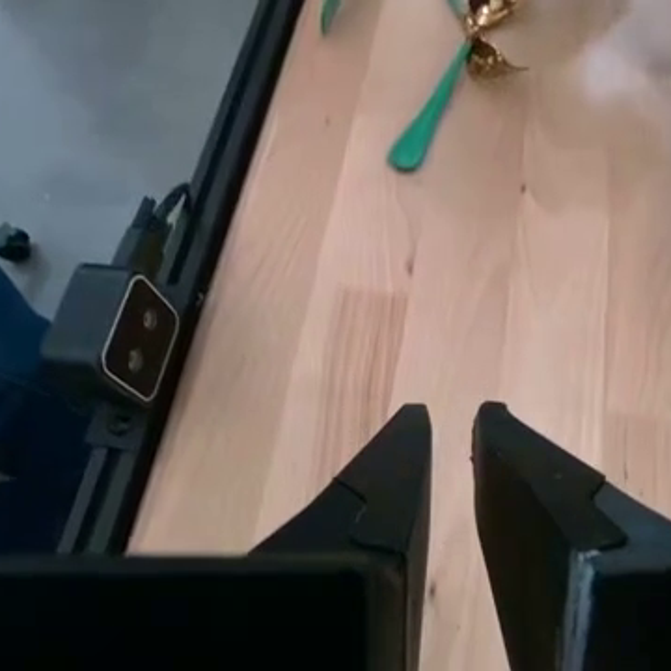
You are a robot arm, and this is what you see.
Query: how far to the teal handle at (410, 148) from the fingertips
Result: 0.248 m
